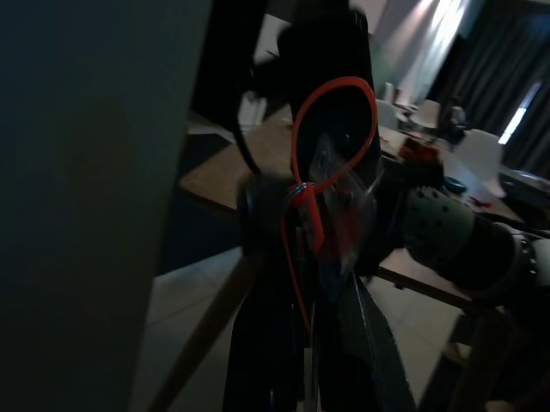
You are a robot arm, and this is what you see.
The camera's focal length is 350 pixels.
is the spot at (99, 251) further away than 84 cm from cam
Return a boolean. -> False
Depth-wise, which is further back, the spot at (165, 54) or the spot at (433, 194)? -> spot at (165, 54)
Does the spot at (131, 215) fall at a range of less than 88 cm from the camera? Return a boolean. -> True
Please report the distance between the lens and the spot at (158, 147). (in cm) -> 39.2
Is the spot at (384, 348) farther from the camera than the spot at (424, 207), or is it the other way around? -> spot at (424, 207)
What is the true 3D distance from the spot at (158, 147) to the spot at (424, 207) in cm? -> 28.9
